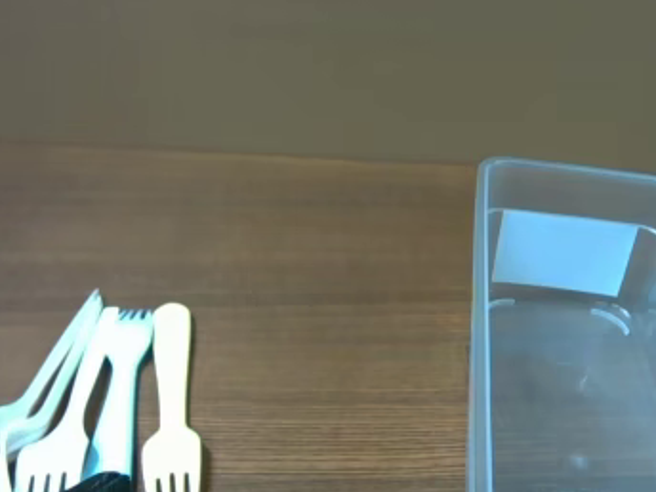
how far between pixel (x=224, y=113) and pixel (x=578, y=126)
a. 62 cm
b. 34 cm
-> b
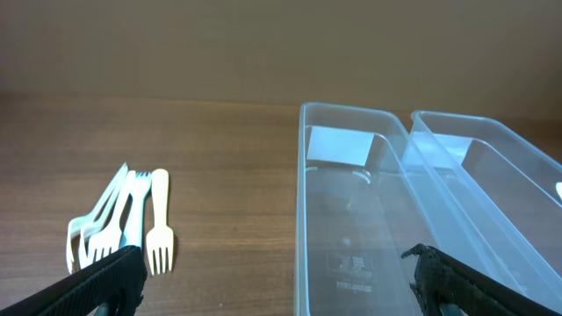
how far between pixel (x=371, y=187) and pixel (x=373, y=178)
a. 2 cm
b. 4 cm
-> a
